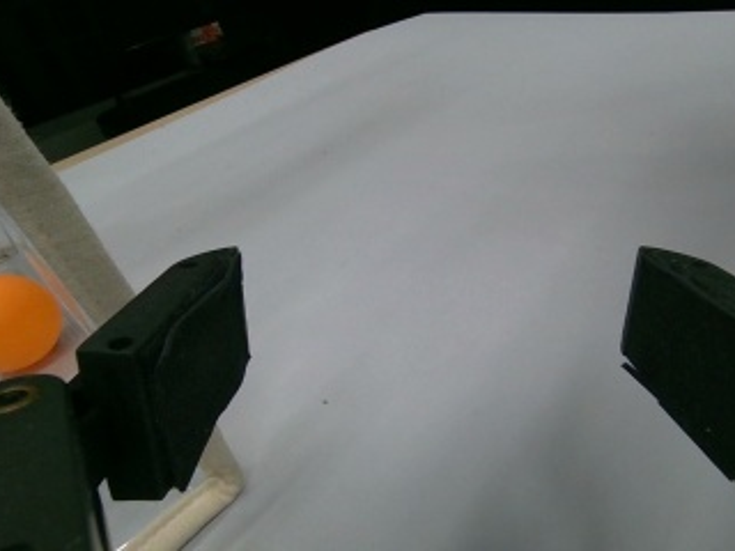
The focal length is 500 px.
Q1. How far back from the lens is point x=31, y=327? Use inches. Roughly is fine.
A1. That's 8 inches.

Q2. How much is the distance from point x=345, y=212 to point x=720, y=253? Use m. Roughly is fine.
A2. ~0.18 metres

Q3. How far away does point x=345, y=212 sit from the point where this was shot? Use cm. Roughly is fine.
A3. Close to 28 centimetres.

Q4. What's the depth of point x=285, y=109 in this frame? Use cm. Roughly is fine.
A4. About 44 centimetres from the camera.

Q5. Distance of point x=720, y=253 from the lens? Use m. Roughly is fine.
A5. Point x=720, y=253 sits about 0.20 metres away.

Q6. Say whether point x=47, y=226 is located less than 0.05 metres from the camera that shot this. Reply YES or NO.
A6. NO

